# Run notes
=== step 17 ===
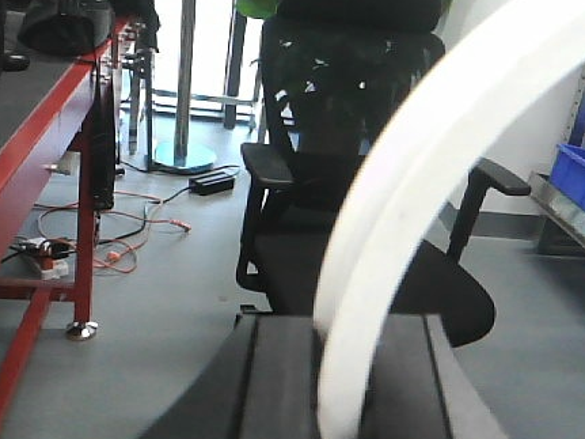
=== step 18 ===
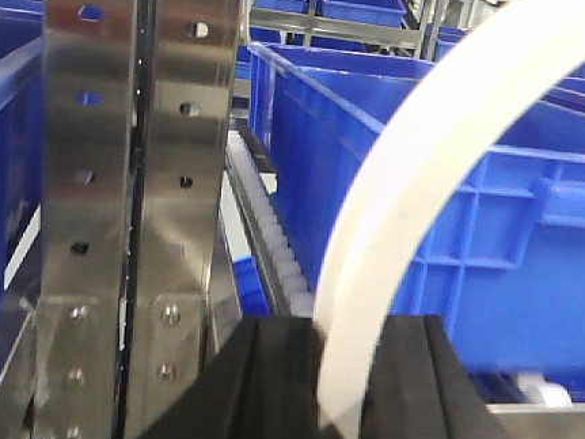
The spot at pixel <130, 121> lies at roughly 41 centimeters from the camera.
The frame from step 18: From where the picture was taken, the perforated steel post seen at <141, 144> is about 43 centimeters away.
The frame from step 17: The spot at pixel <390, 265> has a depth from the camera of 9 centimeters.
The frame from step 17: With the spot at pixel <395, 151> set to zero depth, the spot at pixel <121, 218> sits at 253 centimeters.
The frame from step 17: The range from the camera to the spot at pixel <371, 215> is 10 centimeters.
